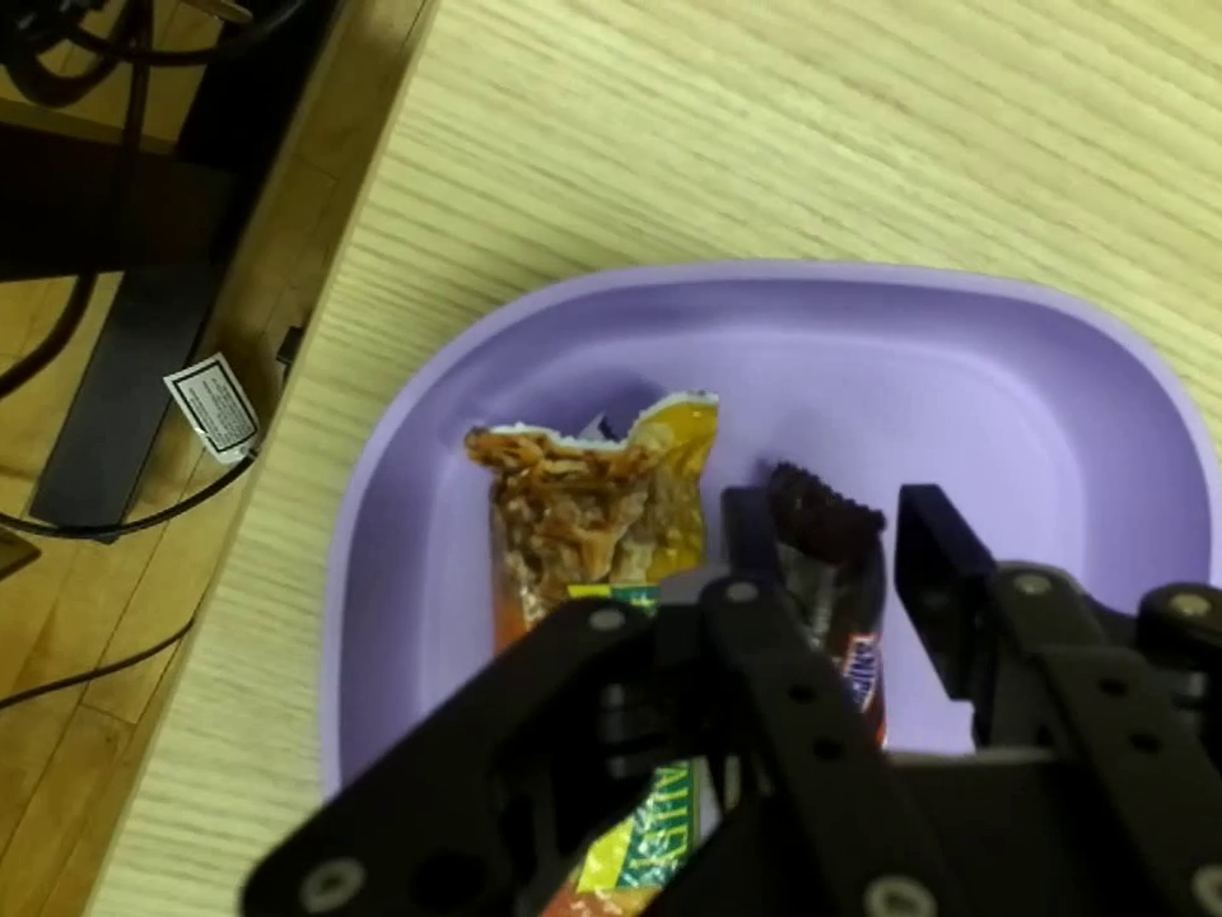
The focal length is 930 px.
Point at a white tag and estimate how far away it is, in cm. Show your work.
Position in the image: (215, 406)
Endpoints: (191, 426), (246, 394)
Span in the image = sqrt((246 - 191)**2 + (426 - 394)**2) = 64 px
True span ~ 5.3 cm
Depth = focal length * true span / span in the image = 930 * 5.3 / 64 = 77.0 cm
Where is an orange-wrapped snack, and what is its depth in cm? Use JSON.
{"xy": [589, 529], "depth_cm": 17.4}
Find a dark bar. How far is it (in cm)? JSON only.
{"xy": [842, 591], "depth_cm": 18.1}
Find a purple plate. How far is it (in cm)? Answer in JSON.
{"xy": [965, 420], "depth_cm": 21.1}
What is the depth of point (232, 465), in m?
0.876
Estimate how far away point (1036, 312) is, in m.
0.180
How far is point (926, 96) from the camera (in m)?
0.194
